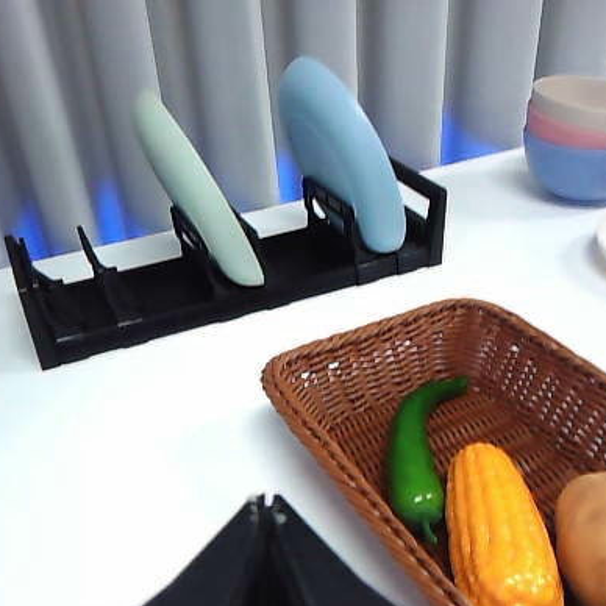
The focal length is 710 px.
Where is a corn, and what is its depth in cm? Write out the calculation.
Pixel: (502, 558)
Endpoints: (450, 556), (544, 525)
Size in pixels = √((544 − 450)² + (556 − 525)²) = 99 px
True size ≈ 5.2 cm
Distance = focal length × true size / size in pixels = 710 × 5.2 / 99 = 37.3 cm
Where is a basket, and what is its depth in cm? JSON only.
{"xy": [538, 402], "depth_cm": 49.3}
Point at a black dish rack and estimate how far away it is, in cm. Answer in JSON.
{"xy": [100, 313], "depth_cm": 65.5}
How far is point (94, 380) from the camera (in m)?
0.602
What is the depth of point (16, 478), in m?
0.509
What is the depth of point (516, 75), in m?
0.935
